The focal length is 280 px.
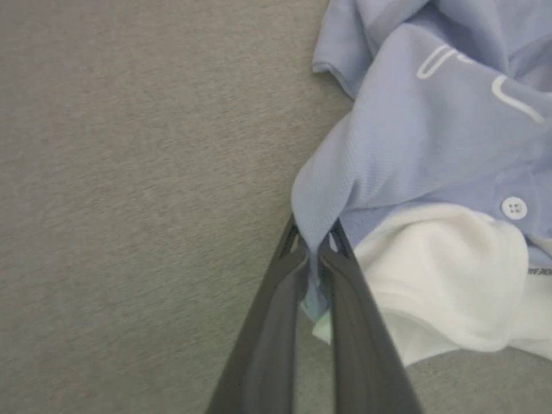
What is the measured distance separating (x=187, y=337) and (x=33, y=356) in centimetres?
7.7

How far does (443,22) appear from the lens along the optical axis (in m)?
0.14

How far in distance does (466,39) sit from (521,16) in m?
0.06

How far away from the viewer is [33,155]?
16.2 cm

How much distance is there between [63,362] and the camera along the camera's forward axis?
144mm

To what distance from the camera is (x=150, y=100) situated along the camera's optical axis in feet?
0.54

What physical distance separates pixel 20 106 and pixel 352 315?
0.21 meters

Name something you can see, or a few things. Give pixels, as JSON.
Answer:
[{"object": "white cursive logo", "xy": [518, 105]}]

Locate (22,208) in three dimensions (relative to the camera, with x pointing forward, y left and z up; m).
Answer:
(0.156, 0.134, -0.001)

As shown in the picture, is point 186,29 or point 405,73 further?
point 186,29

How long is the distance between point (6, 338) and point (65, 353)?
3.2 cm

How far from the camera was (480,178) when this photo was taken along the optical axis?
0.13 m

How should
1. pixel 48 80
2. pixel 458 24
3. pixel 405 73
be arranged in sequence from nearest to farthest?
pixel 405 73
pixel 458 24
pixel 48 80

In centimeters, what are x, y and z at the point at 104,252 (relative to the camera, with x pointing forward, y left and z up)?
(15.0, 8.7, -2.3)

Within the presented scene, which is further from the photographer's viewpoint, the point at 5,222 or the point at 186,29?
the point at 186,29

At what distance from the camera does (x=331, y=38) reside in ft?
0.53

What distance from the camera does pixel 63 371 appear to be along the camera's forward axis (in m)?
0.14

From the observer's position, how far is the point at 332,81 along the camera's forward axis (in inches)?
6.49
